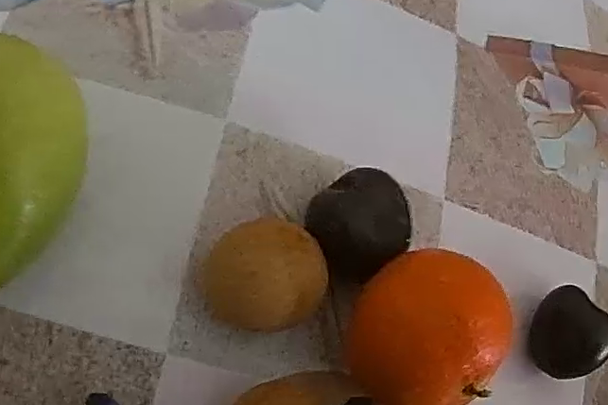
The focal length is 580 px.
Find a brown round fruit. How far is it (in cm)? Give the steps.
Pixel: (262, 275)
Endpoints: (204, 296), (322, 256)
Apparent span = √((322 − 204)² + (296 − 256)²) = 125 px
Physical span ≈ 2.7 cm
Distance = focal length × physical span ÷ apparent span = 580 × 2.7 ÷ 125 = 12.5 cm
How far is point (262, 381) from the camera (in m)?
0.136
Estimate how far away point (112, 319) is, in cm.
13.2
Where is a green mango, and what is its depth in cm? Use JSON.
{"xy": [0, 117], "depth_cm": 10.0}
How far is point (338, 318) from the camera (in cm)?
14.3
